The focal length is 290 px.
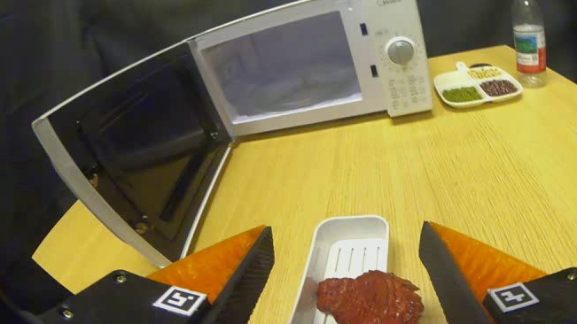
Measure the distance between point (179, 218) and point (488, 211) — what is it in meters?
0.35

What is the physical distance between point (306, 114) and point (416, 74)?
20.3 centimetres

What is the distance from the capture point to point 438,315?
175 mm

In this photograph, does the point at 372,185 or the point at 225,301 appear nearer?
the point at 225,301

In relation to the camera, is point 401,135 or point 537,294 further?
point 401,135

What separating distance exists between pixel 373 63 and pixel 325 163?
185 mm

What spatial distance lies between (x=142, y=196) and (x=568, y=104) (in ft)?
1.92

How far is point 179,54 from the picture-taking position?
418 millimetres

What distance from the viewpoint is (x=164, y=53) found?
37.9cm

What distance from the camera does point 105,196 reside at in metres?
0.24

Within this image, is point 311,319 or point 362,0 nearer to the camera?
point 311,319

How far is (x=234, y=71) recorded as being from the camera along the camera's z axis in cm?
48.4

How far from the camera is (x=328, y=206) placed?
335 millimetres

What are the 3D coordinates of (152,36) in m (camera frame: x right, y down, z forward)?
(-0.525, -0.487, 0.891)

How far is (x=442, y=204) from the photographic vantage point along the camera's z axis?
265 mm

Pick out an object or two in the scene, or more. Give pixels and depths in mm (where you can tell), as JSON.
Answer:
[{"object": "white divided dish", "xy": [478, 86], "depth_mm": 395}, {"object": "light wooden table", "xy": [526, 166], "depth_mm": 243}, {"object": "white microwave", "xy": [317, 60], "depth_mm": 436}, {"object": "white ridged rectangular plastic tray", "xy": [346, 256], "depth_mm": 261}, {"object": "clear plastic bottle", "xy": [529, 34]}]

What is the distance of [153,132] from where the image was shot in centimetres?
34.5

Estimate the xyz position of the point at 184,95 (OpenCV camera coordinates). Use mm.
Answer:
(-170, -115, 436)
